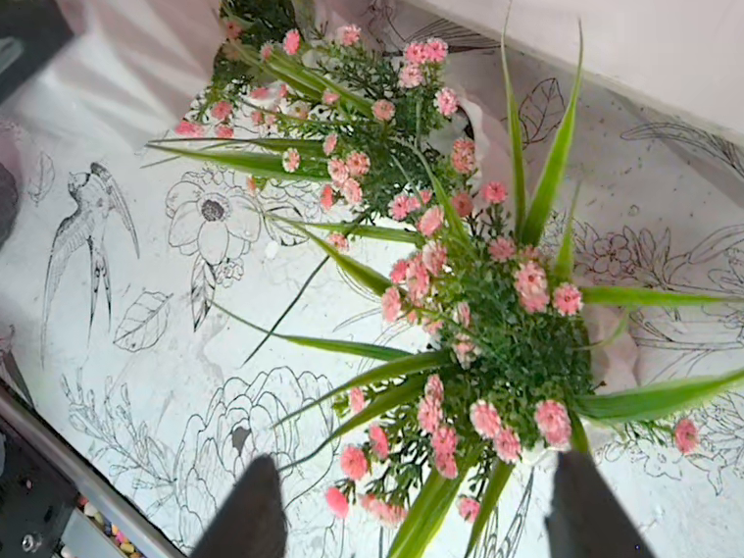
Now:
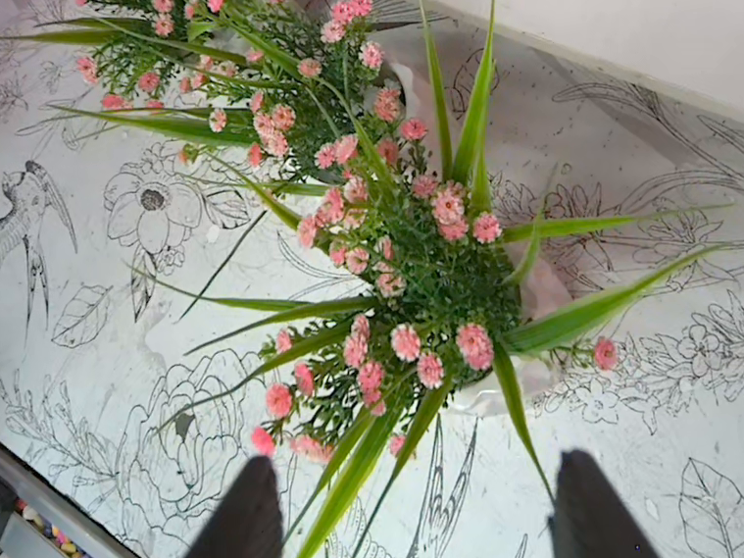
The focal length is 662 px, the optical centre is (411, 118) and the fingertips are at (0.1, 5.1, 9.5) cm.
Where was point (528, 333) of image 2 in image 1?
[603, 403]
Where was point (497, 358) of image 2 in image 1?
[572, 430]
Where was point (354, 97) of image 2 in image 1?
[424, 135]
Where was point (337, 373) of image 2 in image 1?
[411, 435]
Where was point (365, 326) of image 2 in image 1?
[438, 387]
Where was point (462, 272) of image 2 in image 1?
[538, 338]
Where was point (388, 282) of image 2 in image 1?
[466, 350]
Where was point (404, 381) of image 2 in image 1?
[477, 447]
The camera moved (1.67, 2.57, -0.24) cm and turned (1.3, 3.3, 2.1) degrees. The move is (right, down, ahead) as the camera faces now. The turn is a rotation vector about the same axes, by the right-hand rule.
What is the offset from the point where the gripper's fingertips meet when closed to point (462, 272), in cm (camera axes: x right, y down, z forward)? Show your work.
Match in image 1: (538, 338)
Lens distortion: small
Without the rotation = (538, 338) rotated by (-1.3, -3.3, -2.1) degrees = (508, 348)
Parallax in y = 348 - 272 = 76 px
Pixels from centre = 348 - 118 = 230 px
Depth = (focal length × move down - pixels from centre × move ahead) / parallax = (662 × 2.57 - 230 × (-0.24)) / 76 = (1701.34 - (-55.2)) / 76 = 1756.54 / 76 = 23.1 cm
Right of the camera ≈ 1.8 cm
Down from the camera ≈ 5.0 cm
Offset = (right, down, depth) - fingertips = (1.8, 5.0, 23.1) - (0.1, 5.1, 9.5) = (1.7, -0.1, 13.6) cm
Between the fingers? no
